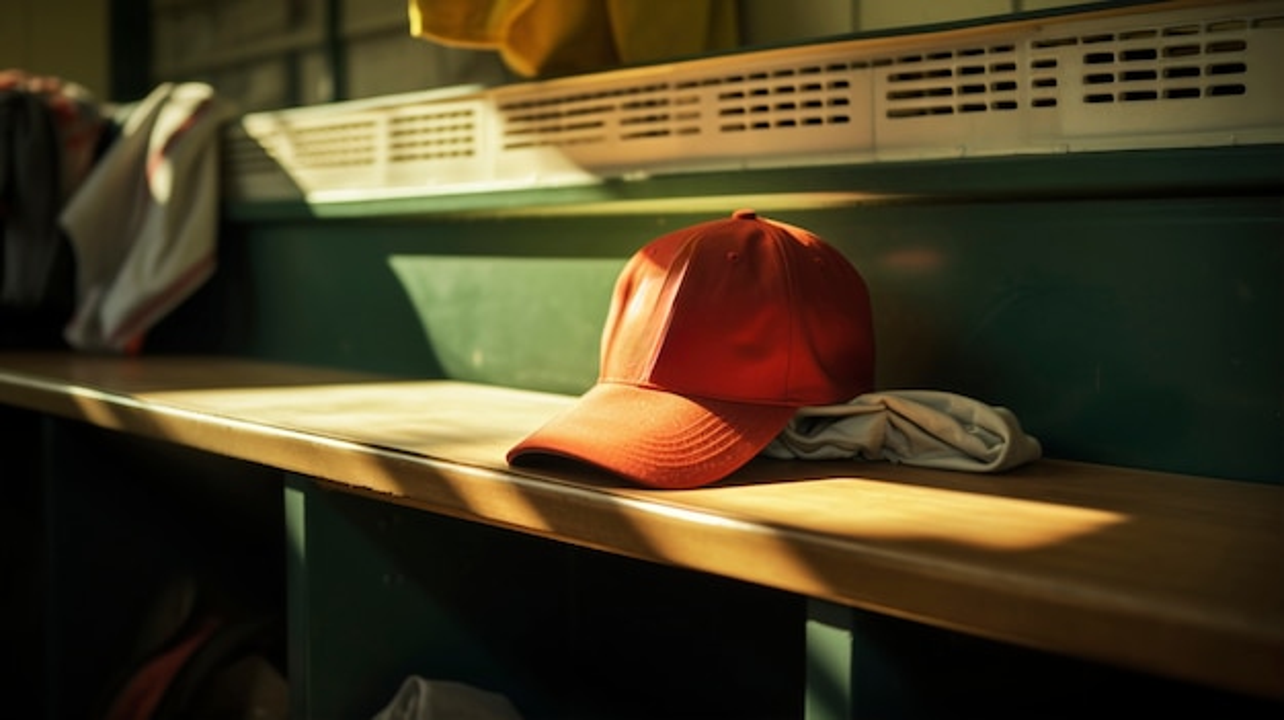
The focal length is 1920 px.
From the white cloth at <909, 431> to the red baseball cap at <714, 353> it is 14 centimeters.
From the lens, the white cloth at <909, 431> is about 124 centimeters away.
